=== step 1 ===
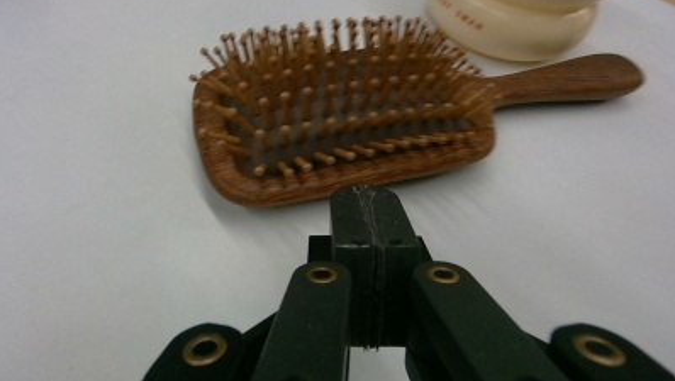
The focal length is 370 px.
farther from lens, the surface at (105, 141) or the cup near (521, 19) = cup near (521, 19)
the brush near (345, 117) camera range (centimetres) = 14.9
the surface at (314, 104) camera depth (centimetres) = 15.1
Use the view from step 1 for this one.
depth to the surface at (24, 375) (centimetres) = 10.3
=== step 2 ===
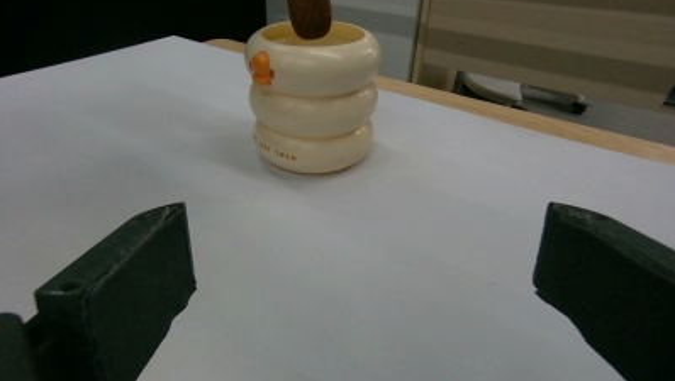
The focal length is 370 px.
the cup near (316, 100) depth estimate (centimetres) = 25.9
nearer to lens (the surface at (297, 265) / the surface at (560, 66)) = surface at (297, 265)
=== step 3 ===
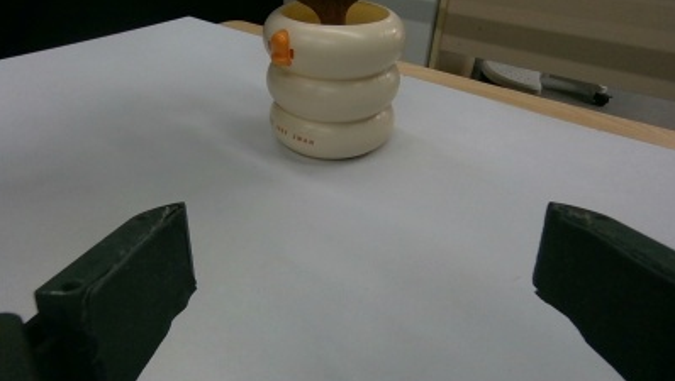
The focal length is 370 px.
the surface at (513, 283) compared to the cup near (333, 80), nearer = surface at (513, 283)
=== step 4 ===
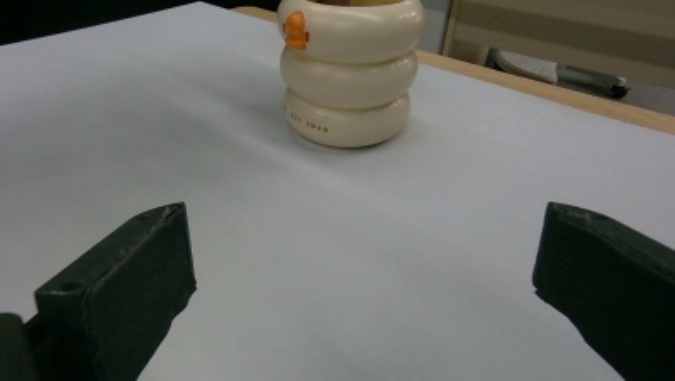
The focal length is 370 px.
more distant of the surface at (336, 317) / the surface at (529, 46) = surface at (529, 46)
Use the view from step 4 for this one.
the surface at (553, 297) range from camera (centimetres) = 9.0
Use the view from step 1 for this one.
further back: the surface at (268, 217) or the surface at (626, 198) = surface at (626, 198)
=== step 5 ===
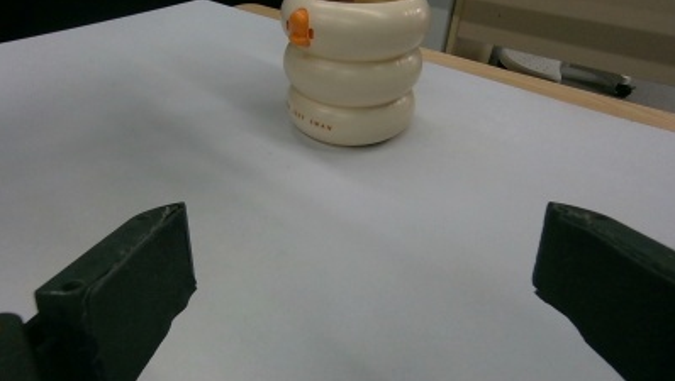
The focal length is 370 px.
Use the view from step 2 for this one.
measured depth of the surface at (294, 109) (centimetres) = 25.9
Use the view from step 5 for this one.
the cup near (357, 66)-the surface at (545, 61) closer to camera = cup near (357, 66)
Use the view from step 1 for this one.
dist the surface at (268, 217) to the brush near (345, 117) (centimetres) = 5.0
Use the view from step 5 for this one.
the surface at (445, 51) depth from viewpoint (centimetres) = 143.1
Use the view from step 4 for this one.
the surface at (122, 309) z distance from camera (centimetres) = 6.3
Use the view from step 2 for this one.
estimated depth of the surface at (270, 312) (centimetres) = 19.5
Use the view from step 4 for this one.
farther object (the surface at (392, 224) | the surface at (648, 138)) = surface at (648, 138)
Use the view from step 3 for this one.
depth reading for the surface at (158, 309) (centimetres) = 7.3
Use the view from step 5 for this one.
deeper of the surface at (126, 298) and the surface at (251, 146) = surface at (251, 146)
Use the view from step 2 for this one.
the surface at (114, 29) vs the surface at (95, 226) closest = surface at (95, 226)
